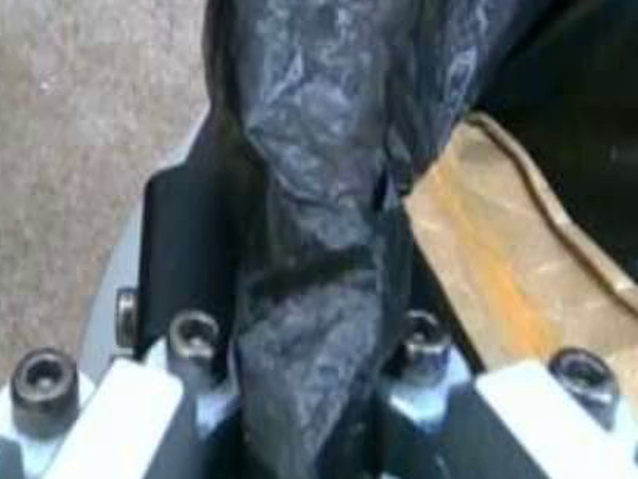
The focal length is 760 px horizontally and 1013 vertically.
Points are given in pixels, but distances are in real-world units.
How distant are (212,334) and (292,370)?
0.013 meters

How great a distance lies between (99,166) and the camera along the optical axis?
1.531ft

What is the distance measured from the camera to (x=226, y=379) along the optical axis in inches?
3.99

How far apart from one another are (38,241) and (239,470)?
1.213 feet

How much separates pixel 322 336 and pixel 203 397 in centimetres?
1.6

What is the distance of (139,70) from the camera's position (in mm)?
501

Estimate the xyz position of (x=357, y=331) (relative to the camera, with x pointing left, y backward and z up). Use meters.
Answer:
(-0.004, -0.099, -0.008)

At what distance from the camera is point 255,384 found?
9.8cm

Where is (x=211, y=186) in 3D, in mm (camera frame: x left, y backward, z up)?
(17, -118, 6)

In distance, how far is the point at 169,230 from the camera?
0.377 ft

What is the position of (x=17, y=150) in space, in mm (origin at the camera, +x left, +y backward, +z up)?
(185, -446, 41)

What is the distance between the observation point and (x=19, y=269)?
16.73 inches

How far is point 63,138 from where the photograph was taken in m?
0.462

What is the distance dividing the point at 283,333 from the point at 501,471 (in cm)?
2.8

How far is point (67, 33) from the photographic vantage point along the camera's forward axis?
1.597 feet

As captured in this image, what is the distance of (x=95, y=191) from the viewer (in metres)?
0.461
